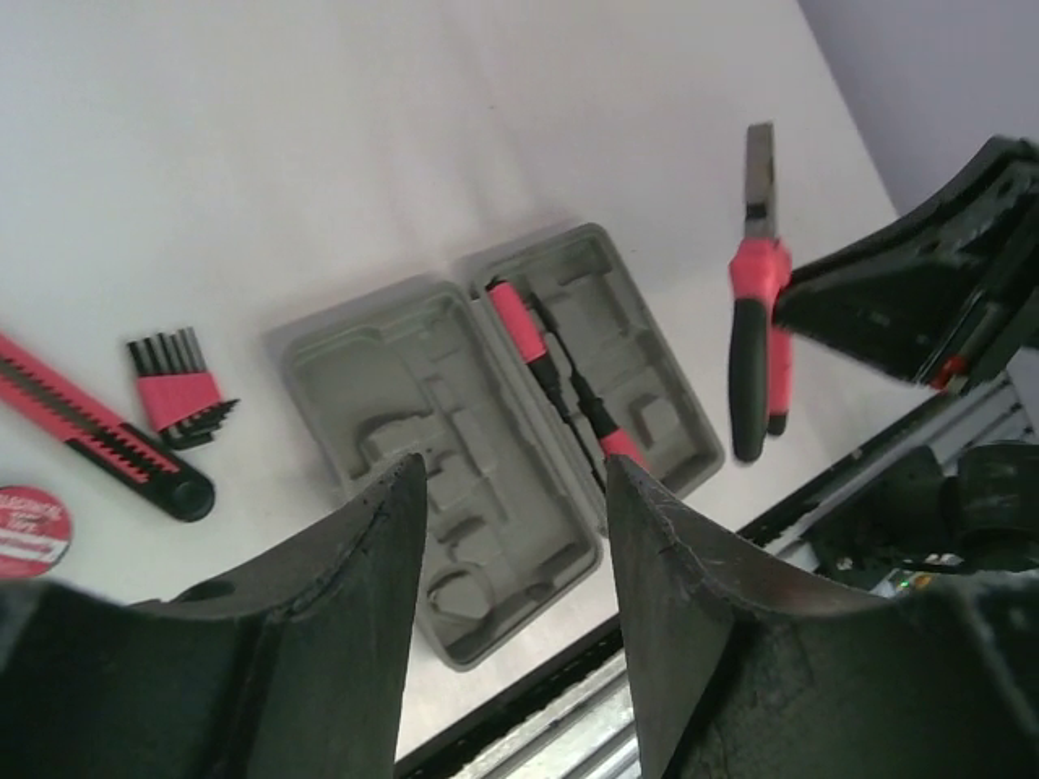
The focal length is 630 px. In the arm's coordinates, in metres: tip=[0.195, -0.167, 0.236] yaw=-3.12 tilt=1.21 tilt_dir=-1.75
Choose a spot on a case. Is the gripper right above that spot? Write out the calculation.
Case: at (361, 377)
Going straight down, the gripper lands at: (329, 530)
Offset right in the picture ≈ 0.010 m
Offset up in the picture ≈ 0.087 m
Picture right, in the arm's axes = (cos(yaw), sin(yaw)) = (cos(-3.12), sin(-3.12)) = (-1.000, -0.022)
Picture up, in the arm's axes = (-sin(yaw), cos(yaw)) = (0.022, -1.000)
Move = offset right × picture right + offset up × picture up = 0.010 × (-1.000, -0.022) + 0.087 × (0.022, -1.000) = (-0.008, -0.087) m
Goal = tip + move = (0.195, -0.167) + (-0.008, -0.087) = (0.187, -0.254) m
Distance to move = √((-0.008)² + (-0.087)²) = 0.087 m
Lined up (within 0.02 m)? 0.087 ≥ 0.02, so no
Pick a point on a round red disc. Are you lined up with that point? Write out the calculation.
Round red disc: at (25, 528)
Going straight down, the gripper lands at: (329, 530)
Offset right in the picture ≈ -0.133 m
Offset up in the picture ≈ -0.004 m
Picture right, in the arm's axes = (cos(yaw), sin(yaw)) = (cos(-3.12), sin(-3.12)) = (-1.000, -0.022)
Picture up, in the arm's axes = (-sin(yaw), cos(yaw)) = (0.022, -1.000)
Move = offset right × picture right + offset up × picture up = -0.133 × (-1.000, -0.022) + (-0.004) × (0.022, -1.000) = (0.133, 0.007) m
Goal = tip + move = (0.195, -0.167) + (0.133, 0.007) = (0.328, -0.160) m
Distance to move = √(0.133² + 0.007²) = 0.133 m
Lined up (within 0.02 m)? 0.133 ≥ 0.02, so no
